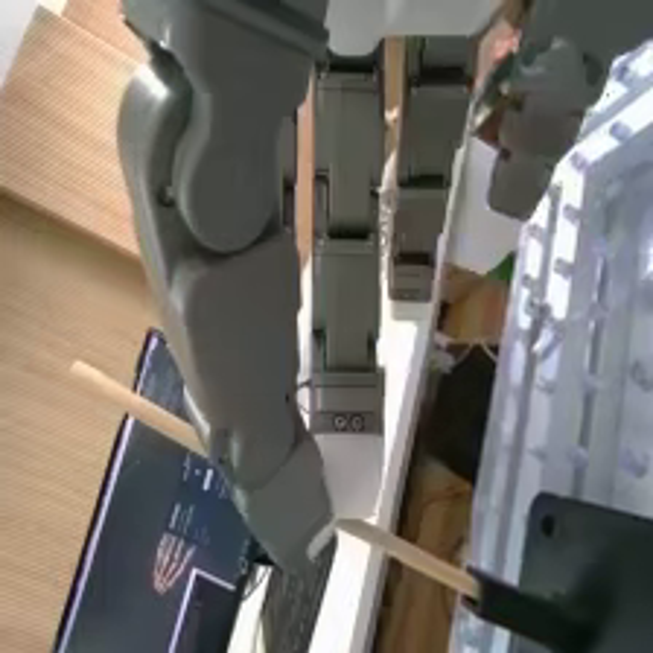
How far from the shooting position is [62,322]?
7.581ft

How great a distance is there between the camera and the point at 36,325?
227.6 centimetres

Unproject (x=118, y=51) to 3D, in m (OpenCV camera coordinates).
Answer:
(-1.125, -1.093, 2.095)

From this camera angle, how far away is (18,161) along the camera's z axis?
6.283 ft

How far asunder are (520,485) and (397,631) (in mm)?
1688

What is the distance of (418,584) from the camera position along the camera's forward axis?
1.60 m

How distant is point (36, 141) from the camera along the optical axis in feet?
6.37

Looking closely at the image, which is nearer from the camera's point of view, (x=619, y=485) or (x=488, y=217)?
(x=619, y=485)

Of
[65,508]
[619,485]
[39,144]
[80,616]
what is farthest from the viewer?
[65,508]

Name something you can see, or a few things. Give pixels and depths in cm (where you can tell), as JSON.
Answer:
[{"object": "wooden chopstick", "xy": [409, 552]}, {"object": "dark screen", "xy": [153, 511], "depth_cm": 79.1}]

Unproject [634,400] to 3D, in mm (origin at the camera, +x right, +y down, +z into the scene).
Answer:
(124, 23, 161)

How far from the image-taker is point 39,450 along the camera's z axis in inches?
87.38

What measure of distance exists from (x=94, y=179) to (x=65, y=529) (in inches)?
57.19

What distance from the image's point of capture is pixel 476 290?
1.87m

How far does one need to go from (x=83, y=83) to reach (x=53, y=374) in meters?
1.22

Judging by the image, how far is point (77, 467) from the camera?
225.0 centimetres

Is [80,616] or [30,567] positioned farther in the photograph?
[30,567]

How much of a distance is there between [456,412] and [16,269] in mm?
2549
